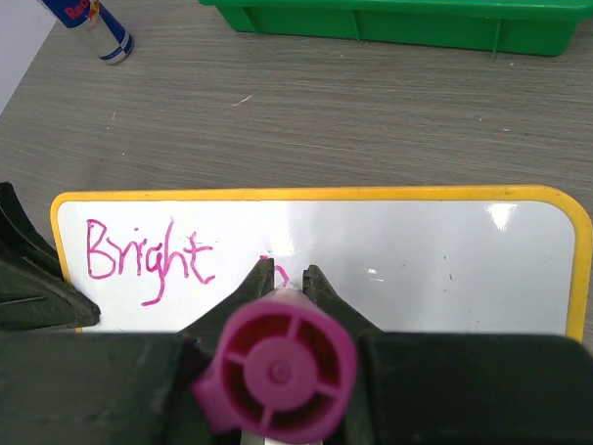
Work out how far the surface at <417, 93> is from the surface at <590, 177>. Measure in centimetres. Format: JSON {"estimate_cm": 14.9}
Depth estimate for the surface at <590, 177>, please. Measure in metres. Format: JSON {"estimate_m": 0.270}
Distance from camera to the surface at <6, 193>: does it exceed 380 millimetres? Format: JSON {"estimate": false}
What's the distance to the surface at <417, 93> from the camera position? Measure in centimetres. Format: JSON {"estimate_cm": 34.0}
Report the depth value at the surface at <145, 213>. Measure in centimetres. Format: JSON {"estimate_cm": 22.1}
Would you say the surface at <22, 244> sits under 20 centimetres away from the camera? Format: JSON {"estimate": false}
